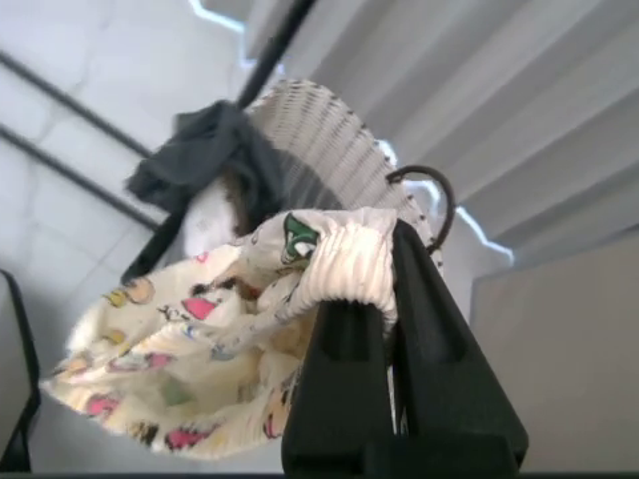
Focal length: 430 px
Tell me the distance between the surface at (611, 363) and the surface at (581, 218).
It's about 562 millimetres.
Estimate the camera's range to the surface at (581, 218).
1303 millimetres from the camera.
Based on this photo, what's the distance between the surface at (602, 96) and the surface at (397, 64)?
Straight line: 511 millimetres.
